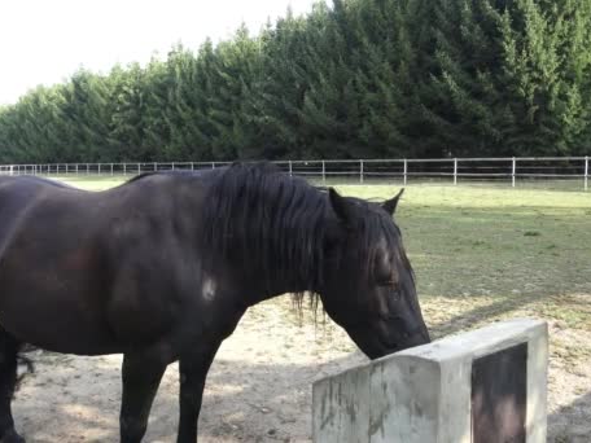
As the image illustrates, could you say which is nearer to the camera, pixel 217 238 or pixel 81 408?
pixel 217 238

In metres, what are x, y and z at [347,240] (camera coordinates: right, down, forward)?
(0.20, 0.07, 2.16)

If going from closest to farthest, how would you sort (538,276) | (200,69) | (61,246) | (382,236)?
(382,236)
(61,246)
(538,276)
(200,69)

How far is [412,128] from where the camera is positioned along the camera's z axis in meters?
27.8

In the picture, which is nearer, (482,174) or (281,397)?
(281,397)

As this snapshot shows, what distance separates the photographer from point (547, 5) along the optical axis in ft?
80.9

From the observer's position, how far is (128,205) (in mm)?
2491

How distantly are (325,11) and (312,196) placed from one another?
34181 millimetres

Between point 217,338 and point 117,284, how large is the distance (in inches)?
18.9

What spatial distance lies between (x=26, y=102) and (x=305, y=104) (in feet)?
157

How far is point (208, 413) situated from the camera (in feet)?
11.3

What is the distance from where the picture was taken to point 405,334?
203cm

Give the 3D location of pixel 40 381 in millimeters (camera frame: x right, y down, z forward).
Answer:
(-1796, 1128, 3975)

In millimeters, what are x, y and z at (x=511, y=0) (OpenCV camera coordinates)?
(9360, -9589, 24848)

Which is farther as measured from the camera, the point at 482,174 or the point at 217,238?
the point at 482,174

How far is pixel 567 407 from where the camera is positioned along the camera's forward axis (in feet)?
11.1

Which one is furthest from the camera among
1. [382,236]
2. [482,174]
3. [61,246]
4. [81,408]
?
[482,174]

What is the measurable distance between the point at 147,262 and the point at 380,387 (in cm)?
141

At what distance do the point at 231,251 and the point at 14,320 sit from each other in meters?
1.11

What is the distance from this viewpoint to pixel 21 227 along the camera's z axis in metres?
2.65

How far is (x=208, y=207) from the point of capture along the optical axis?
2.43 metres

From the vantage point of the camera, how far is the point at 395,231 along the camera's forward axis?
2126 mm

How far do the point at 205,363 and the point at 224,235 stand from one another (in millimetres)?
569
